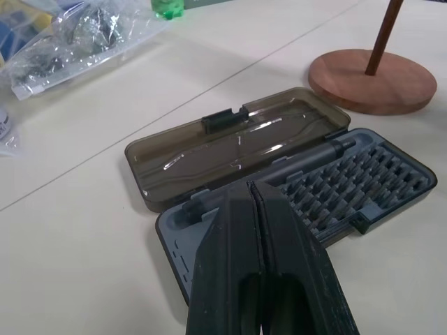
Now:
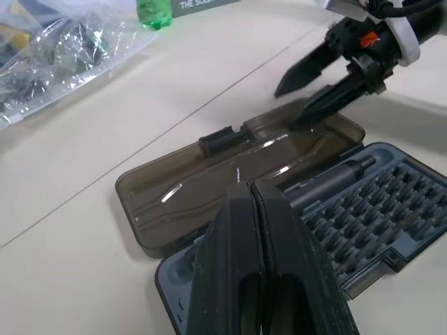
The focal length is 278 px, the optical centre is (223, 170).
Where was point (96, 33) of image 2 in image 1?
[112, 17]
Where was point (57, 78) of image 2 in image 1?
[75, 57]
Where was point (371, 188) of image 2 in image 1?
[348, 164]
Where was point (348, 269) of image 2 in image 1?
[319, 226]
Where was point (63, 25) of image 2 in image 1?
[83, 9]
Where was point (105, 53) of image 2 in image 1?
[120, 37]
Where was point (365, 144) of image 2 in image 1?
[349, 129]
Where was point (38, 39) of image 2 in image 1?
[60, 20]
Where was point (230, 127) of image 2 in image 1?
[230, 109]
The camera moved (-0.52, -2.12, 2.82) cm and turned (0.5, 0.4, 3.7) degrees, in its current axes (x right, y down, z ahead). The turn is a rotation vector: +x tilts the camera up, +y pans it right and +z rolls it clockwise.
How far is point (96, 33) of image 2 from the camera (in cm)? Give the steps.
Same point in image 1: (112, 17)
Lens distortion: small
With the camera's turn undone = (112, 17) rotated by (-0.5, -0.4, -3.7) degrees = (101, 27)
Disparity in y = 27 - 33 = -6 px, too small to triangulate
Depth ≈ 35.5 cm
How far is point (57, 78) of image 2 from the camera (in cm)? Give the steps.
Same point in image 1: (75, 57)
Lens distortion: small
With the camera's turn undone = (75, 57) rotated by (-0.5, -0.4, -3.7) degrees = (66, 69)
Disparity in x = 66 - 57 = 9 px, too small to triangulate
Depth ≈ 32.5 cm
